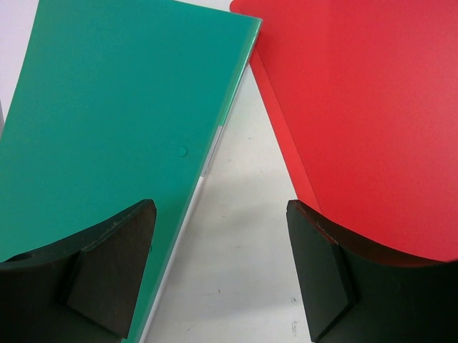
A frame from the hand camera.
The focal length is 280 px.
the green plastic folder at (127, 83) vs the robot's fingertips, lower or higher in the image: Higher.
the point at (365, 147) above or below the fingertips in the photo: Above.
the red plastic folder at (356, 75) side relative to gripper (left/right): Right.
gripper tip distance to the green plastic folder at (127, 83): 15 cm.
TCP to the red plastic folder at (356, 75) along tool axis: 10 cm.
